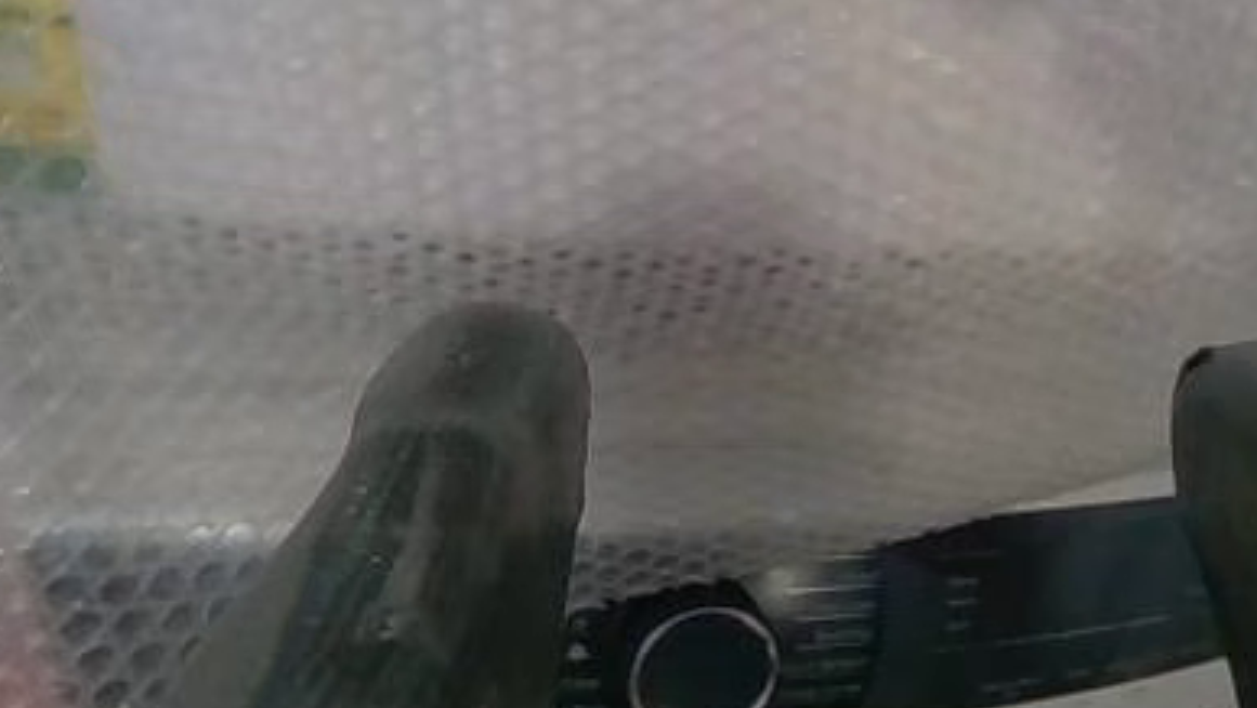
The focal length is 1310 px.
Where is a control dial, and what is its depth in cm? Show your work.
Location: (703, 673)
Edges: (628, 673), (777, 673)
Apparent size = 777 − 628 = 149 px
True size ≈ 4.9 cm
Depth = focal length × true size ÷ apparent size = 1310 × 4.9 ÷ 149 = 43.1 cm
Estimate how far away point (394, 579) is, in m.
0.064
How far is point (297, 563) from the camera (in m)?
0.067
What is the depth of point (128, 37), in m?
0.243
